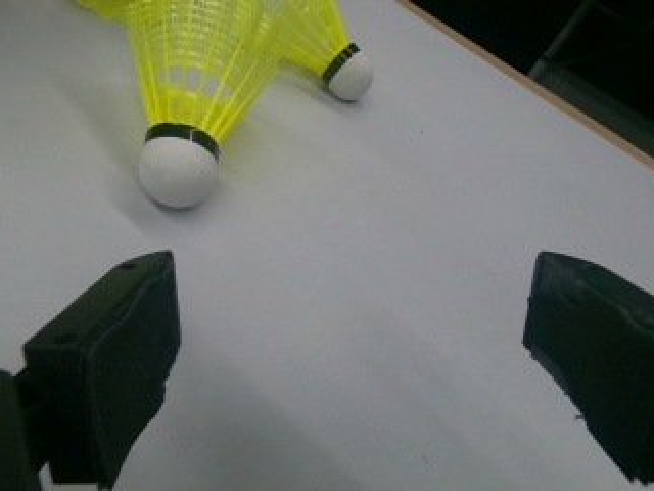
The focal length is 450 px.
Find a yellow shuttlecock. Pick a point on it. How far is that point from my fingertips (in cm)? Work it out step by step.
Where the fingertips would meet: pixel (351, 271), depth ≈ 11.2 cm
Yellow shuttlecock: pixel (317, 46), depth ≈ 24.2 cm
Ahead = object depth − fingertip depth = 24.2 − 11.2 = 13.0 cm
Right of the fingertips ≈ -0.8 cm
Down from the fingertips ≈ -11.5 cm
Total distance = √(ahead² + right² + down²) = √(13.0² + (-0.8)² + (-11.5)²) = 17.4 cm
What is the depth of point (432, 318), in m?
0.172
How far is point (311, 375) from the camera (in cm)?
14.0
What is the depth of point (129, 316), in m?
0.071
